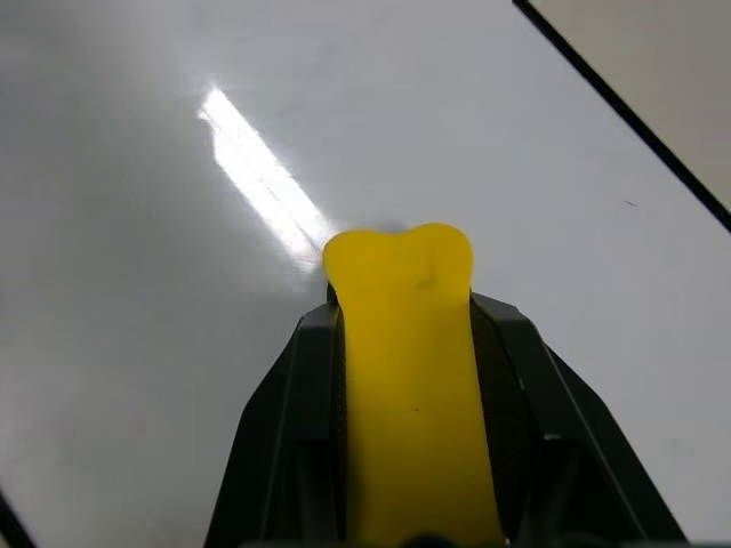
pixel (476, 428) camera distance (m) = 0.08
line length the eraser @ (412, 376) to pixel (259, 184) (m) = 0.06
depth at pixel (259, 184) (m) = 0.12
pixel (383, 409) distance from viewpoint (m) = 0.08
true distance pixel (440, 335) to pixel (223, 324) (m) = 0.05
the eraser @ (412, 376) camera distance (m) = 0.08
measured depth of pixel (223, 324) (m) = 0.11
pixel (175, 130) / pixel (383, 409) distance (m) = 0.09
